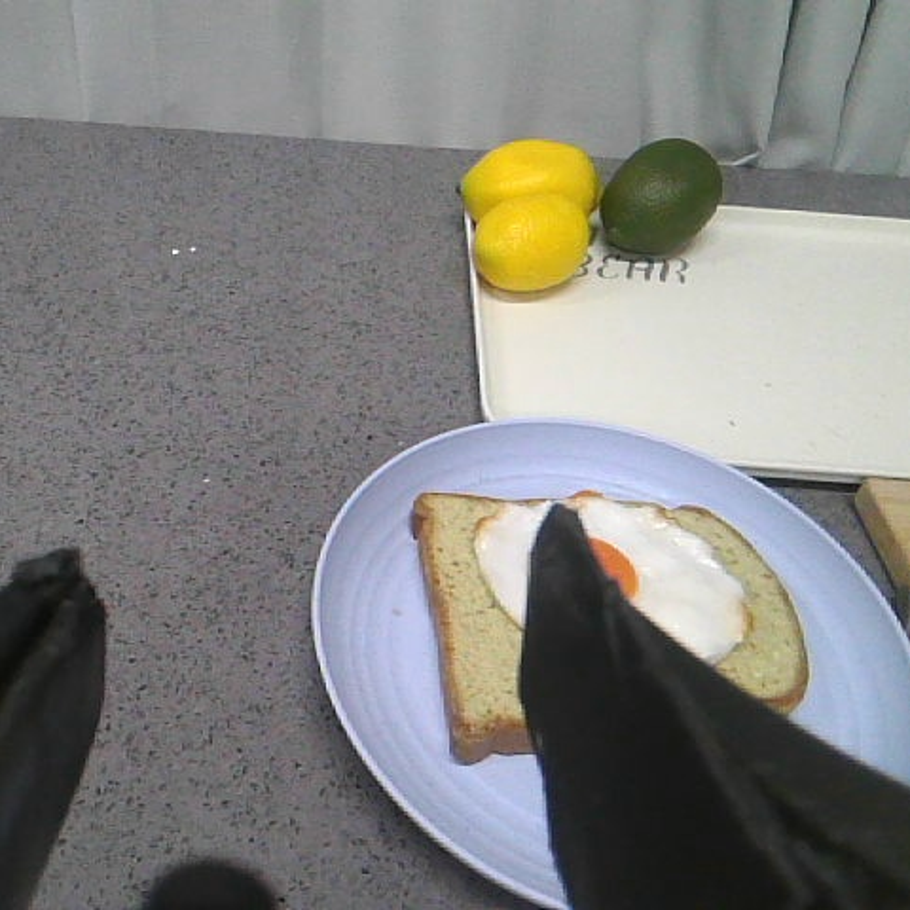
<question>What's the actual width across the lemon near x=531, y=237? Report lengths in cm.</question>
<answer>6.5 cm</answer>
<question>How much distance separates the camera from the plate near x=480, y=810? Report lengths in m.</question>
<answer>0.318 m</answer>
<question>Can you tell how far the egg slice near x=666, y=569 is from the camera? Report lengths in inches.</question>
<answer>14.5 in</answer>
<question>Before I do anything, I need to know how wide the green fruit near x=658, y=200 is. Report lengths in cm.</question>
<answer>7.9 cm</answer>
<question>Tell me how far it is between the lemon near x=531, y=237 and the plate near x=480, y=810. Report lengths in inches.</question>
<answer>13.0 in</answer>
